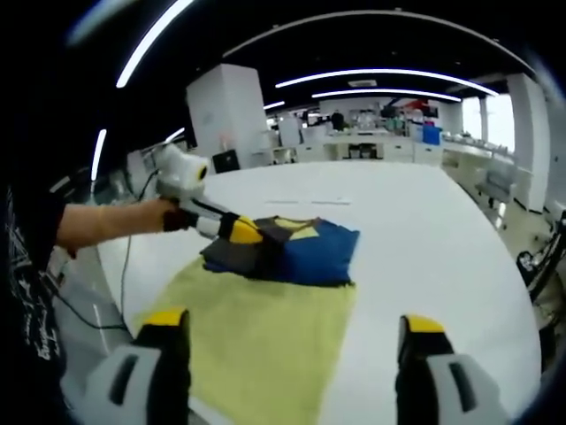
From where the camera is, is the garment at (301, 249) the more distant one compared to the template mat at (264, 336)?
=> yes
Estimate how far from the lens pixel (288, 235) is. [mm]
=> 424 millimetres
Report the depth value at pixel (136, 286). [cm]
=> 34.0 centimetres
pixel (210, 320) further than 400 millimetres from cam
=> no
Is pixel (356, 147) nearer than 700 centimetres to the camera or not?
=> yes
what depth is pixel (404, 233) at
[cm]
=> 35.3 centimetres
